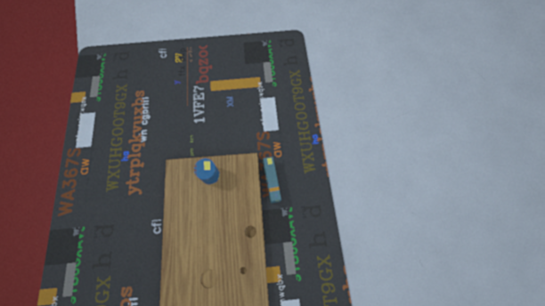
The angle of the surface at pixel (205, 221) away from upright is 90 degrees.
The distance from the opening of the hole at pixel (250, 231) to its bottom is 1 cm.
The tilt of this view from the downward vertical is 17 degrees.
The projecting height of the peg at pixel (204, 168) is 3 cm.
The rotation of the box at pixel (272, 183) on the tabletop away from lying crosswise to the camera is 79 degrees.
